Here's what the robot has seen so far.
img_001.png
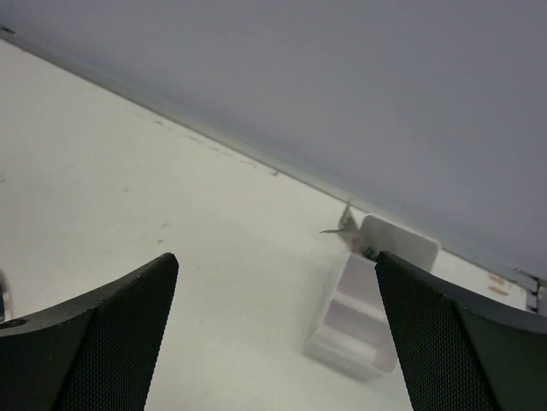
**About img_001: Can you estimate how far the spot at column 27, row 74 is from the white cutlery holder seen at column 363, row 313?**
About 72.3 centimetres

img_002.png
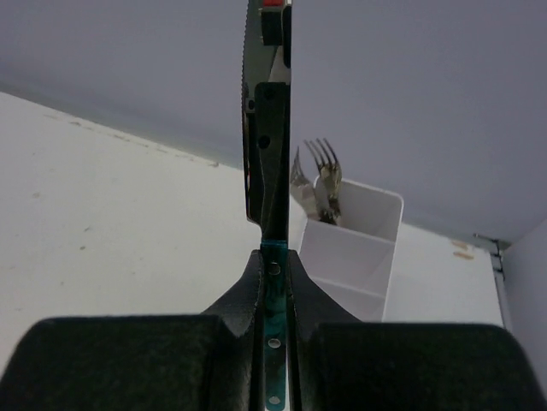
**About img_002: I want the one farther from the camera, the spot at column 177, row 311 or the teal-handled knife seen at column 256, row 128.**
The spot at column 177, row 311

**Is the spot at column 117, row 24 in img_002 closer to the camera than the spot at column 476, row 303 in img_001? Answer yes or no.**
No

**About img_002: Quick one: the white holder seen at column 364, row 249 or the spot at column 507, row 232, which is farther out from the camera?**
The spot at column 507, row 232

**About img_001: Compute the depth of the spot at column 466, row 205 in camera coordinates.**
About 51.4 centimetres

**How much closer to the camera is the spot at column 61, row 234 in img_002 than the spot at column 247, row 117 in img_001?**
17.0 centimetres

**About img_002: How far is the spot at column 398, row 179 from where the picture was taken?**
About 51.4 centimetres

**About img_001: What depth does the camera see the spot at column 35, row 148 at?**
About 54.0 centimetres

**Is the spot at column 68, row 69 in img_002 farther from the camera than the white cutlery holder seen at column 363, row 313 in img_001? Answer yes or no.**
Yes

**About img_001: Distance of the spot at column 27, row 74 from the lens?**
About 62.4 centimetres

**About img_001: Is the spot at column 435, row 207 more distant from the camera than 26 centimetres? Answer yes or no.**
Yes

